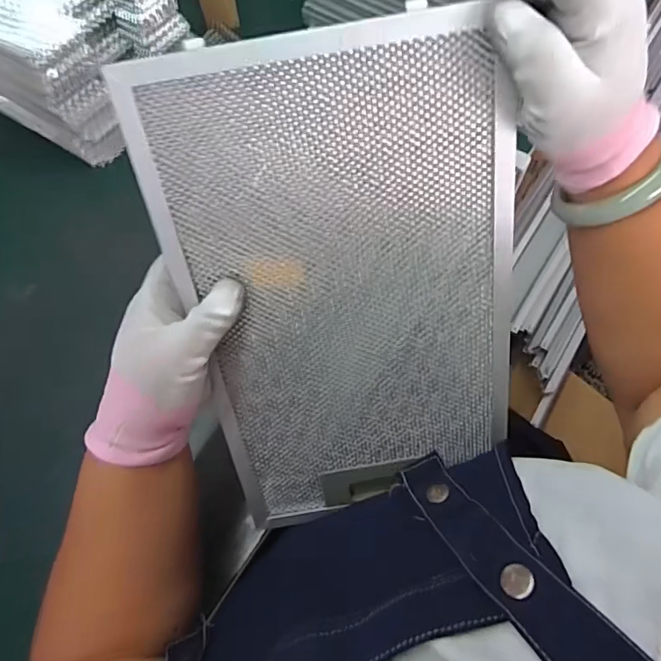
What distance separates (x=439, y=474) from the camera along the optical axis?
301 millimetres

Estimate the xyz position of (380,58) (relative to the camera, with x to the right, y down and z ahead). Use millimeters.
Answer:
(26, -136, 246)

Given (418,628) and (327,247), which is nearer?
(418,628)

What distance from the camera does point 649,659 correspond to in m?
0.166

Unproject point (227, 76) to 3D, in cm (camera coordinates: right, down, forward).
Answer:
(-5.2, -12.9, 25.3)

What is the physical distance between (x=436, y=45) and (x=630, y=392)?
257 millimetres

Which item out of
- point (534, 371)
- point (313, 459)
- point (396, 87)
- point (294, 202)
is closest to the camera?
point (396, 87)

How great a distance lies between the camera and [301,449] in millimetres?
367

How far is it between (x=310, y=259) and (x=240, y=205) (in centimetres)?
5.1

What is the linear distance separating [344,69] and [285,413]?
22.0cm

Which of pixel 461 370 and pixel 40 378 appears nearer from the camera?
pixel 461 370

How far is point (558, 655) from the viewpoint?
182 mm

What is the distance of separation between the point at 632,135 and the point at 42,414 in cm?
65.9

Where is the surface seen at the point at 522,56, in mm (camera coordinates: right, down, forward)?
(88, -125, 221)

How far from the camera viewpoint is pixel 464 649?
0.662ft

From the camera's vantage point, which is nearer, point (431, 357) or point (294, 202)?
point (294, 202)

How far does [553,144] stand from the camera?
24.6cm

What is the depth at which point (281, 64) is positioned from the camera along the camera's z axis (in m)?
0.249

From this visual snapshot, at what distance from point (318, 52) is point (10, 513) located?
598 millimetres

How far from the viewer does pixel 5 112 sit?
2.049 feet

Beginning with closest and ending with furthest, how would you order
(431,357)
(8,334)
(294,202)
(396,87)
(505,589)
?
(505,589) < (396,87) < (294,202) < (431,357) < (8,334)

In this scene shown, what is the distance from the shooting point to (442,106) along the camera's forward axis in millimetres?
256

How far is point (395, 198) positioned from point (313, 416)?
0.535 ft
